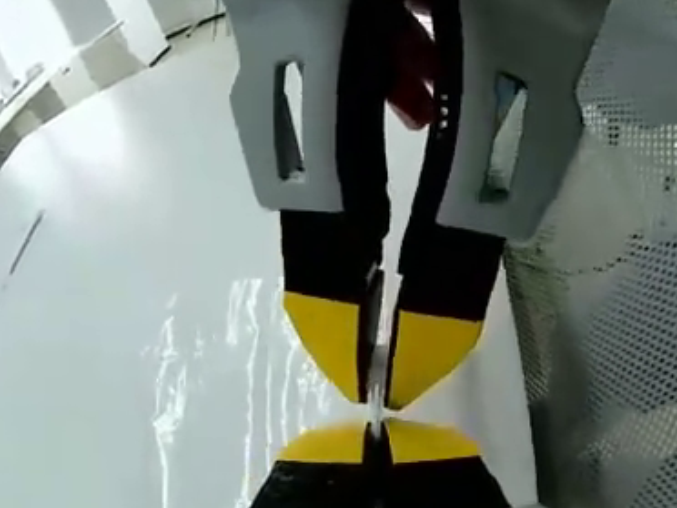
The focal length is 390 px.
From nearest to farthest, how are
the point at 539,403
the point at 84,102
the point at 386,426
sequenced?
the point at 386,426
the point at 539,403
the point at 84,102

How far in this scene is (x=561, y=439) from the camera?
0.148 meters

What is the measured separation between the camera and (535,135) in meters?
0.068

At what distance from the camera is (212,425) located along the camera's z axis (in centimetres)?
20.1

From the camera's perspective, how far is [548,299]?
0.608ft

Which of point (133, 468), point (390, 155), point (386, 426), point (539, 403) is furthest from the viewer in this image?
point (390, 155)

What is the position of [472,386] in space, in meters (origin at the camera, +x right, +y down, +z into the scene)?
(0.065, 0.066, 0.175)

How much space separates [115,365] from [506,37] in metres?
0.300

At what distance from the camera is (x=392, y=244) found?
0.244 meters

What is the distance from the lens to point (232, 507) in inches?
6.59

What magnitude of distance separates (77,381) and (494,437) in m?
0.298

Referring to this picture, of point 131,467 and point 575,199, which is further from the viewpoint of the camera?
point 131,467

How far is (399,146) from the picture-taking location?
0.994ft

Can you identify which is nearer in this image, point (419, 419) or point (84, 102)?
point (419, 419)

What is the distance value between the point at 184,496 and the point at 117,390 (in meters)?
0.098

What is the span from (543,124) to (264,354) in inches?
7.71

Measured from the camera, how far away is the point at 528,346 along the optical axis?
0.189 metres

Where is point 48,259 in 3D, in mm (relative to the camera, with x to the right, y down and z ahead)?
(-354, 9, 372)

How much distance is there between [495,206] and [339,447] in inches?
2.74

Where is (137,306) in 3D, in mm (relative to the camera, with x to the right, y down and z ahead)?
(-161, 42, 277)

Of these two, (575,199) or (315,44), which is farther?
(575,199)

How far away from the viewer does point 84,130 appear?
0.628 metres

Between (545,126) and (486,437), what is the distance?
0.147 metres
